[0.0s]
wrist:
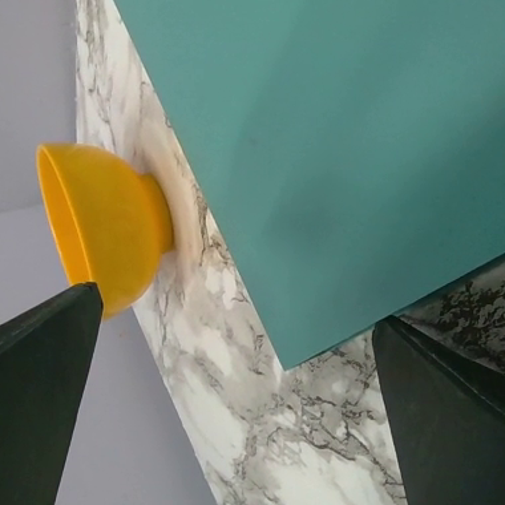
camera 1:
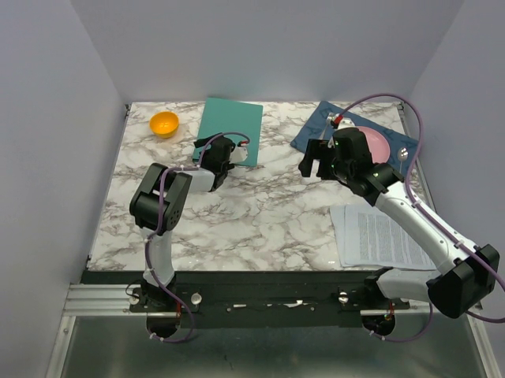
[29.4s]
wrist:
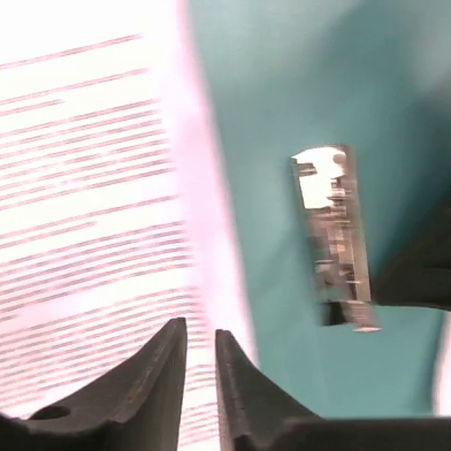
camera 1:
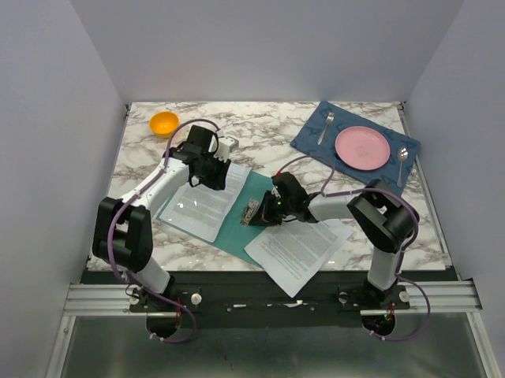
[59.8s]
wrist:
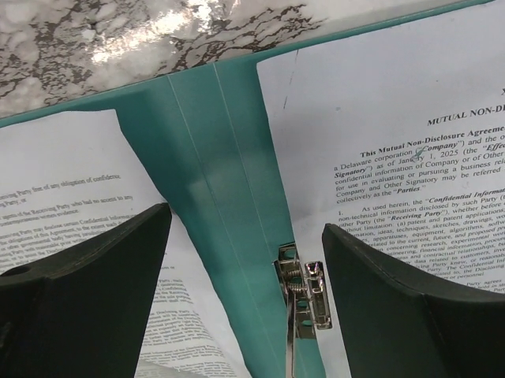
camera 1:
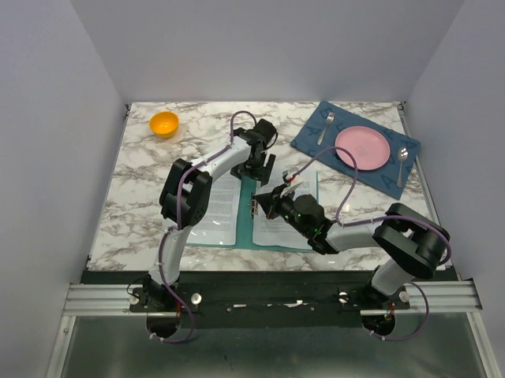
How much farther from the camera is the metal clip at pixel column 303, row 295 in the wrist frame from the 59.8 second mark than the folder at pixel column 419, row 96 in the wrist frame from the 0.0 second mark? 8.0 cm
